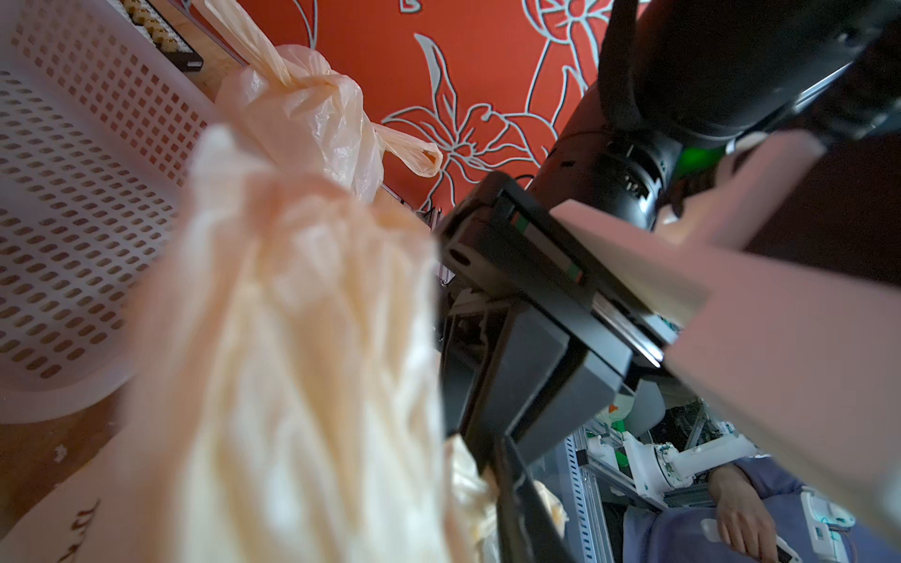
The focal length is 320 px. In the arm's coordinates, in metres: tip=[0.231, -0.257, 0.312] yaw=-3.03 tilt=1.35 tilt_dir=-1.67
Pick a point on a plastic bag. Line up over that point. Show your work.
Plastic bag: at (289, 102)
Where the gripper would land: (195, 552)
Offset right in the image ≈ -0.120 m (as if seen from straight overhead; perspective puts the point's pixel right of the landing spot)
Offset up in the image ≈ 0.315 m
Image right, in the arm's axes = (cos(yaw), sin(yaw)) = (cos(-3.03), sin(-3.03)) = (-0.994, -0.111)
Image up, in the arm's axes = (-sin(yaw), cos(yaw)) = (0.111, -0.994)
Move = offset right × image right + offset up × image up = -0.120 × (-0.994, -0.111) + 0.315 × (0.111, -0.994) = (0.154, -0.300) m
Goal = tip + move = (0.231, -0.257) + (0.154, -0.300) = (0.385, -0.557) m
Distance to move = √(0.154² + (-0.300)²) = 0.337 m
Lined up to begin with (within 0.02 m)? 0.337 ≥ 0.02, so no
